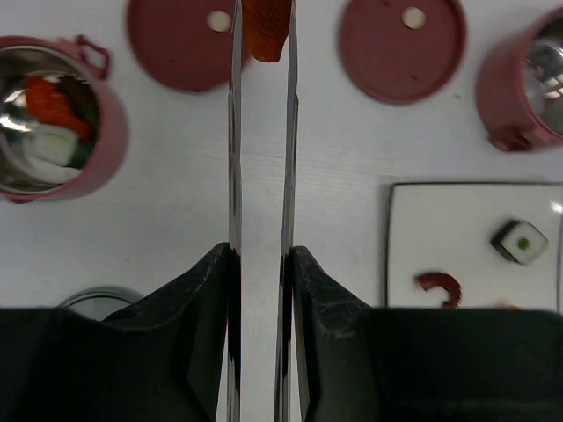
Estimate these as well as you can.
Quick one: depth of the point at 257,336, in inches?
Around 15.6in
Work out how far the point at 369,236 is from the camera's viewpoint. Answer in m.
Around 0.403m
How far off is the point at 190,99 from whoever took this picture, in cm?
Around 38.0cm
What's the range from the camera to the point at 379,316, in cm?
Around 3.4cm
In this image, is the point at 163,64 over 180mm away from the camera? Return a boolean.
True
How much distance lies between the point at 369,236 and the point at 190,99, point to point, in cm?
Around 25.5cm
